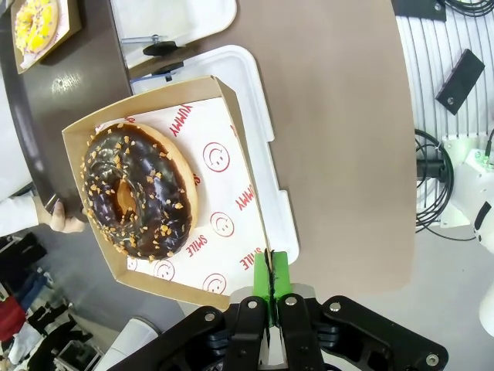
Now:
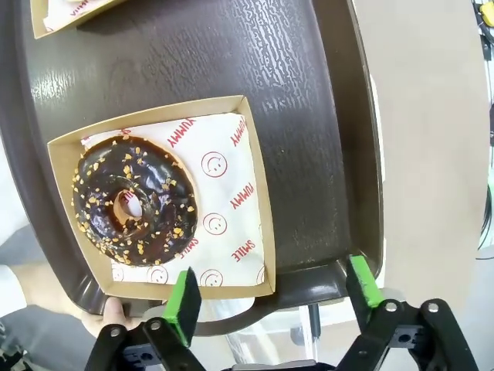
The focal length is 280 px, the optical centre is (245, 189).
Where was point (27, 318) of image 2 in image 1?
[74, 271]
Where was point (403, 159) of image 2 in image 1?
[300, 120]
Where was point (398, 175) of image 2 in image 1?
[297, 134]
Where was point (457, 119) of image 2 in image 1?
[360, 80]
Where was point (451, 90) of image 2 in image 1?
[349, 52]
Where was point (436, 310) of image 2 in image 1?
on the gripper
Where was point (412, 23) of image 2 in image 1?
out of view
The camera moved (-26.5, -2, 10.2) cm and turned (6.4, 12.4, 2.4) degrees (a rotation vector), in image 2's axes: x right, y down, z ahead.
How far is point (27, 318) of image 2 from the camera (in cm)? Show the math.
Match in image 1: (74, 271)
Lens distortion: too large to triangulate
Depth ≈ 217.4 cm
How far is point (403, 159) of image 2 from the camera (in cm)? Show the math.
Match in image 1: (300, 120)
Lens distortion: too large to triangulate
Depth ≈ 39.7 cm
